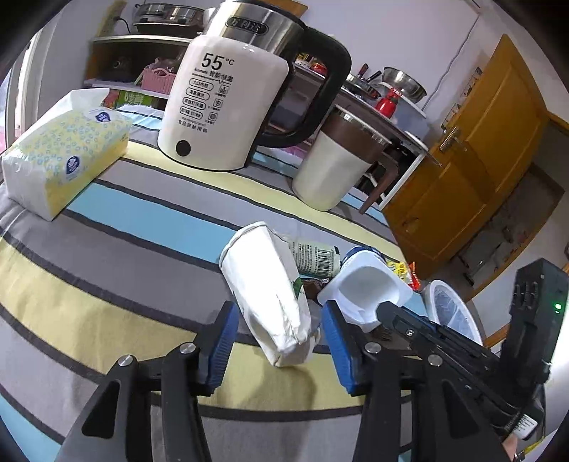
Of the barcode-printed wrapper near <315, 258> and point <464, 298>, the one with the larger depth is point <464, 298>.
Of the flattened white paper bag near <270, 291> and point <252, 218>, the one with the larger depth is point <252, 218>.
Of point <377, 245> and point <176, 165>, the one with the larger depth is point <377, 245>.
Of point <446, 228> and point <201, 344>, the one with the larger depth is point <446, 228>.
In this image, the depth of point <245, 417> is roughly 9.9 centimetres.
A string stretched from the flattened white paper bag near <270, 291> to the barcode-printed wrapper near <315, 258> would measure 6.8 centimetres.
A straight line from point <446, 228> to point <245, 417> would be 159.7 centimetres long.
